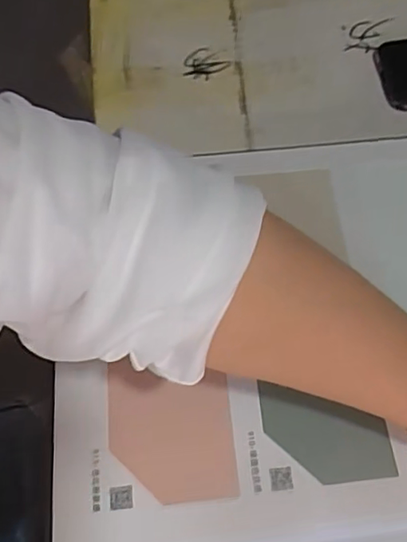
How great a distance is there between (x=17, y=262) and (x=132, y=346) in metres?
0.063

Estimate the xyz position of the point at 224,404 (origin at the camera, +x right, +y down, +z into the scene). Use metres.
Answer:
(0.012, 0.077, 0.324)

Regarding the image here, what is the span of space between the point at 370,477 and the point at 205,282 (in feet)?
0.548

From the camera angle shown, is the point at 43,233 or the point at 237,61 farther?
the point at 237,61

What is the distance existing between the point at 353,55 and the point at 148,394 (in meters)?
0.369

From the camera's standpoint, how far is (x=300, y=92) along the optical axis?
1.673ft

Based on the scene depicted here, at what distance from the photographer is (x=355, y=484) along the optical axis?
299 millimetres

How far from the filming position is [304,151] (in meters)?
0.426

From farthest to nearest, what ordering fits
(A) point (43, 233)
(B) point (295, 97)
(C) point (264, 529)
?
(B) point (295, 97) > (C) point (264, 529) > (A) point (43, 233)

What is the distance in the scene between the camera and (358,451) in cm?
30.9

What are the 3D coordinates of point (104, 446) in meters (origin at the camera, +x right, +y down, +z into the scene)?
(-0.055, 0.099, 0.318)

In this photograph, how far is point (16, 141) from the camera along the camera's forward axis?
18.6cm

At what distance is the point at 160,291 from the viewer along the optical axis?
0.690ft

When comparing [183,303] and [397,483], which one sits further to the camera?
[397,483]

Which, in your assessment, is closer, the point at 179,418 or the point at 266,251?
the point at 266,251

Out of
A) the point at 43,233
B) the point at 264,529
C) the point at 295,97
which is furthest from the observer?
the point at 295,97

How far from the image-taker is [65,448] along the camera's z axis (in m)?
0.317

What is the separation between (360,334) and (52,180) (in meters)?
0.131

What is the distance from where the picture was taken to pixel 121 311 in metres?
0.215

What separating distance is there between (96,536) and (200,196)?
19.5 cm

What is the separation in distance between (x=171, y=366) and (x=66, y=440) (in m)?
0.115

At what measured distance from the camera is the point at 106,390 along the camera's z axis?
329 millimetres

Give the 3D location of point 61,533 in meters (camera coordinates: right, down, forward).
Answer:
(-0.075, 0.139, 0.297)
